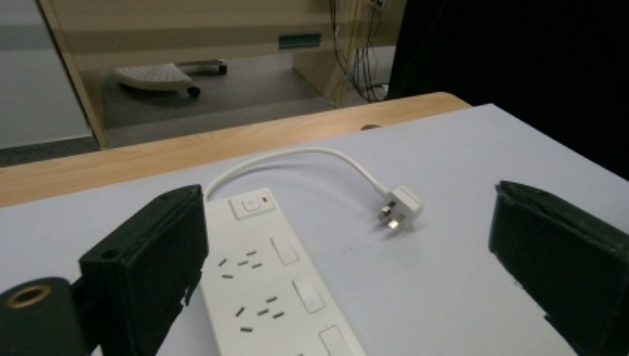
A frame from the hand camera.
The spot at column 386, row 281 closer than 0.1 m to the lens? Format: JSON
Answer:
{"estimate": false}
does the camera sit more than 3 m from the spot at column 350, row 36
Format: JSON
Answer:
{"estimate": false}
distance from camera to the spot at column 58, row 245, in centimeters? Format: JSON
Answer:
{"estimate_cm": 27.4}
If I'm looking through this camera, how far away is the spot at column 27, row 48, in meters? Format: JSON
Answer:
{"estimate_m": 1.014}
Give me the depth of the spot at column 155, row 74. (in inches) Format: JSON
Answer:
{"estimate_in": 64.6}
